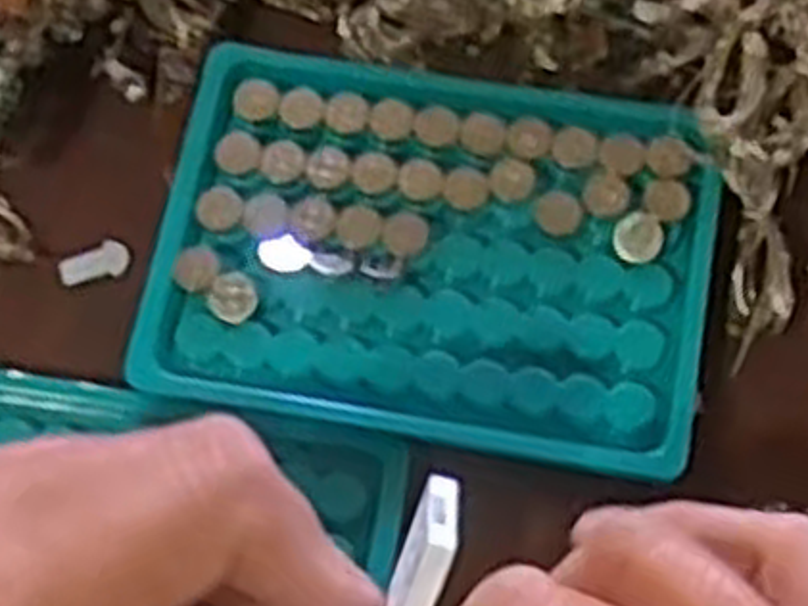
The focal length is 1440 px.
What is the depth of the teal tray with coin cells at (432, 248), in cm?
35.5
